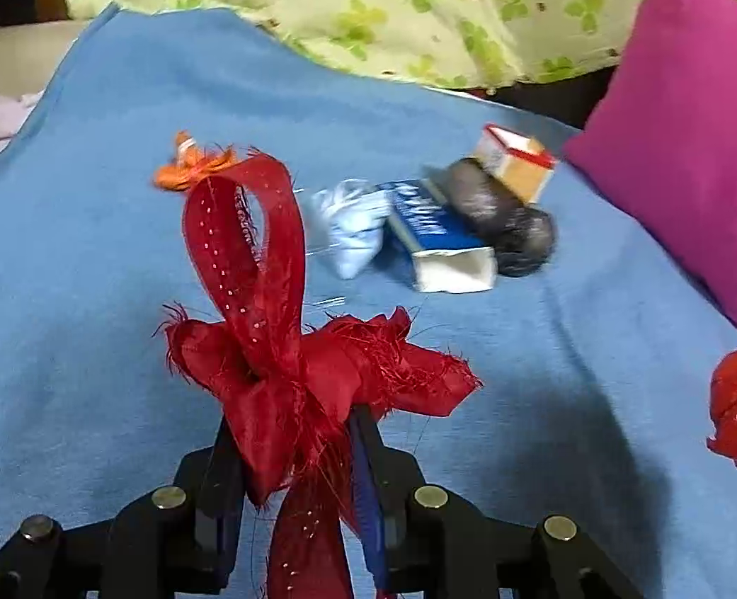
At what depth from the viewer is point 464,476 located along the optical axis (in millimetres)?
207

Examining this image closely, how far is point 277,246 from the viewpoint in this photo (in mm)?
94

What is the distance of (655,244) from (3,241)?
66.1 centimetres

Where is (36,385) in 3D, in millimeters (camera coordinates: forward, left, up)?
(179, 174, -47)

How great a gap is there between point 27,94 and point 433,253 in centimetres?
56.2

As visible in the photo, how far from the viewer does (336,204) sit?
11.48 inches

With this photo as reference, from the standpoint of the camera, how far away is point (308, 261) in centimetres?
29.2

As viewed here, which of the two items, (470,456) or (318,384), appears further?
(470,456)

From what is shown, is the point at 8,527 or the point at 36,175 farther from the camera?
the point at 36,175

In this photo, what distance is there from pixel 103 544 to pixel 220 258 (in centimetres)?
6.7

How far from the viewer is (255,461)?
0.300 feet

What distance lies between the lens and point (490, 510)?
19.7 cm

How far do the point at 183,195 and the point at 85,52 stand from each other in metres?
0.332

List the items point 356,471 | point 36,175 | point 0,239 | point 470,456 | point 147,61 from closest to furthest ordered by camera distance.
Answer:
1. point 356,471
2. point 470,456
3. point 0,239
4. point 36,175
5. point 147,61

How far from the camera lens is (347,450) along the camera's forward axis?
104 mm

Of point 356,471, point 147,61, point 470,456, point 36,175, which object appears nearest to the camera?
point 356,471

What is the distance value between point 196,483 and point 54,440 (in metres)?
0.151

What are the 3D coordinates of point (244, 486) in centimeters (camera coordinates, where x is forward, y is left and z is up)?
(9.0, 2.7, -4.3)

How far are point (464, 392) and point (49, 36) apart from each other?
758 millimetres

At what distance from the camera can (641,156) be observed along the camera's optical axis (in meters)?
0.439

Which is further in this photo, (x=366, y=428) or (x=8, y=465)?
(x=8, y=465)

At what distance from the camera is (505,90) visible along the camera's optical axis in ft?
2.605

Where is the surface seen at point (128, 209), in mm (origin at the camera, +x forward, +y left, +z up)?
(290, 180, 70)
